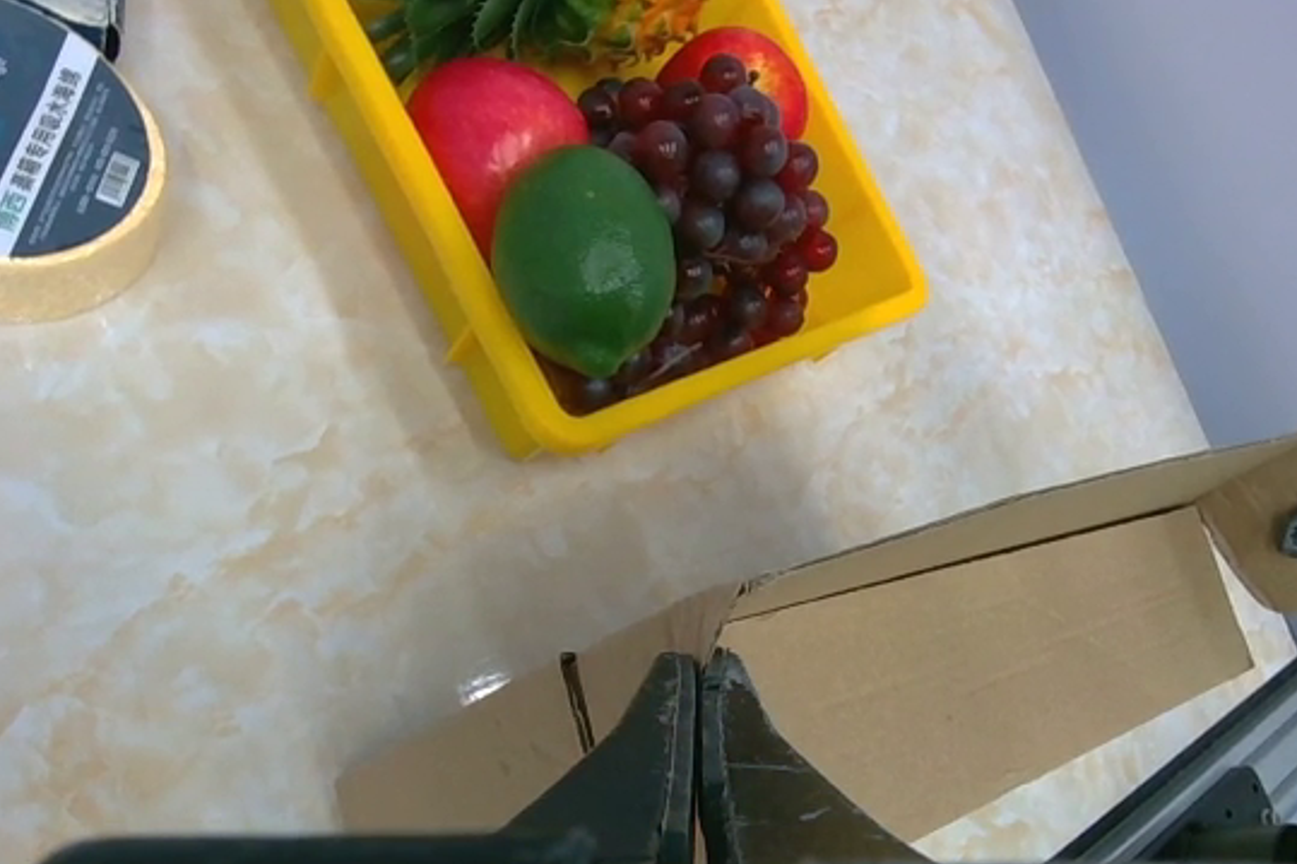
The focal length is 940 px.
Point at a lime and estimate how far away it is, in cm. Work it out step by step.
Position in the image: (583, 239)
Edges: (537, 162), (632, 352)
Span in pixels = sqrt((632 - 537)^2 + (352 - 162)^2) = 212 px
Physical span: about 7.4 cm
Distance from the camera = focal length * physical span / span in pixels = 940 * 7.4 / 212 = 32.8 cm
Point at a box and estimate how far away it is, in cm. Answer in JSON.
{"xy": [942, 663], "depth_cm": 23.6}
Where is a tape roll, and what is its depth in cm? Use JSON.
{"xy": [39, 155], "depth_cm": 30.0}
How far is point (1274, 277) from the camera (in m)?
0.711
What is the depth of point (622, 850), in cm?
7.5
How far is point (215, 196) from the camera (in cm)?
36.6
